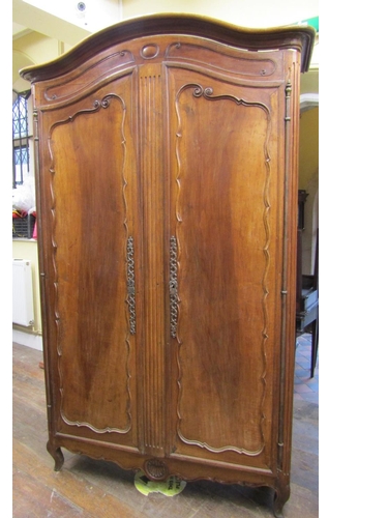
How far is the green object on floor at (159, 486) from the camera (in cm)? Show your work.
Opposite edges: (133, 482), (183, 490)
Real size ≈ 24.2 cm
Size in pixels = √((183 - 133)² + (490 - 482)²) = 51 px
Focal length ≈ 330 px
Distance = focal length · real size / size in pixels = 330 · 24.2 / 51 = 156.6 cm
